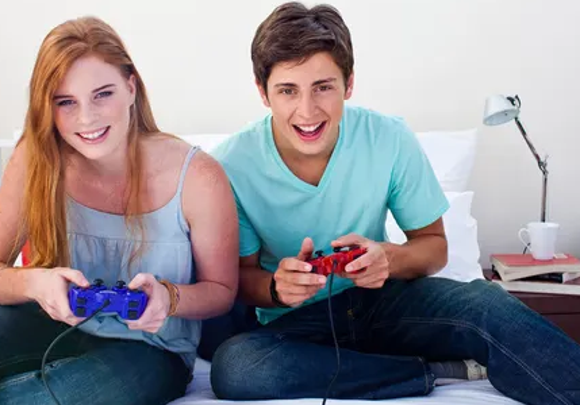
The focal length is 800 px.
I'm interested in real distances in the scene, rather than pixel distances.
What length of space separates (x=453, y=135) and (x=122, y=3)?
37.7 inches

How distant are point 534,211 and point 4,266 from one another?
1528mm

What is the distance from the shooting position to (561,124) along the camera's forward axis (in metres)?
2.28

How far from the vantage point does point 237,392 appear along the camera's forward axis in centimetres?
129

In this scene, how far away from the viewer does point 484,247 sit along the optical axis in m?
2.31

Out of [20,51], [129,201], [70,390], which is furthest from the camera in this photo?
[20,51]

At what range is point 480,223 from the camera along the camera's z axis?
2.30 metres

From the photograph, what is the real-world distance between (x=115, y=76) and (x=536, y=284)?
1.15 meters

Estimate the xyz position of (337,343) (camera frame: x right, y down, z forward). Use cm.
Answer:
(8, 24, 137)

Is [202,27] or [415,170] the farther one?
[202,27]

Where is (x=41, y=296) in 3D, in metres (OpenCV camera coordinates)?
(-0.38, 0.14, 1.20)

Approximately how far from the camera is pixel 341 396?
1288 mm

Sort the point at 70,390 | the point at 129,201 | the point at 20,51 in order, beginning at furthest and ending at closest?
the point at 20,51 > the point at 129,201 > the point at 70,390

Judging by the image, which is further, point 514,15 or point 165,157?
point 514,15

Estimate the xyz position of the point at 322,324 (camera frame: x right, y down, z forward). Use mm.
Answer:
(58, 220, 1446)

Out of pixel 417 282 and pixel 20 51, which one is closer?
pixel 417 282

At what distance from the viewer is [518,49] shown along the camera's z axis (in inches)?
88.2

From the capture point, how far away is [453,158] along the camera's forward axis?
204cm

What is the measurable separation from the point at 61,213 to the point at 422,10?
1.28m

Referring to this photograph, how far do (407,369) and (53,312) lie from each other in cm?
57

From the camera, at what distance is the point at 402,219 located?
4.99 ft

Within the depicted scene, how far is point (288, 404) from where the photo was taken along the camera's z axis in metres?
1.22

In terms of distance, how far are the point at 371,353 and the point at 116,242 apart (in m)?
0.49
